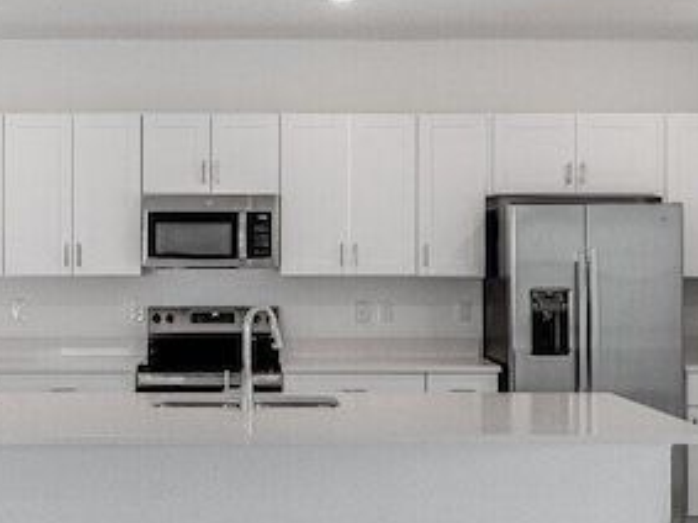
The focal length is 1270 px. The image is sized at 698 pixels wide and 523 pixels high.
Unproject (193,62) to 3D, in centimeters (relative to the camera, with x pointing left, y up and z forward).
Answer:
(82, 105, 670)

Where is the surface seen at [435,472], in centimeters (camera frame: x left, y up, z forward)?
(-28, -68, 415)

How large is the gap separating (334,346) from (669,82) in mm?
2281

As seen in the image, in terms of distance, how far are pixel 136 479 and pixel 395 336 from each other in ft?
9.52

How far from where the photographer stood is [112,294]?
264 inches

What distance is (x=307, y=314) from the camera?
6763 millimetres

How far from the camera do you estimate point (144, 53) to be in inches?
263

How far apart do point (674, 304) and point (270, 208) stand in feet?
6.65

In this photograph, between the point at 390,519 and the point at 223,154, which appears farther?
the point at 223,154

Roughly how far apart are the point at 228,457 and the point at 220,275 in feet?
8.89

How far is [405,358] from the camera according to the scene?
656 cm

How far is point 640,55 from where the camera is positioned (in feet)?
22.7

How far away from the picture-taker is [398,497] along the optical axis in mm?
4132

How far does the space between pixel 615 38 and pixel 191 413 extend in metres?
3.64

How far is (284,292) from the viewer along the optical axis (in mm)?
6747

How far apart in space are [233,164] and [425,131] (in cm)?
99

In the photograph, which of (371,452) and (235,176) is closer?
(371,452)

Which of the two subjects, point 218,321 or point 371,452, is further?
point 218,321

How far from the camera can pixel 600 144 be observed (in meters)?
6.56

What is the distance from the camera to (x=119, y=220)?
6367 mm

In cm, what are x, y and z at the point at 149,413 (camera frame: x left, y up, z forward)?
(67, -51, 423)
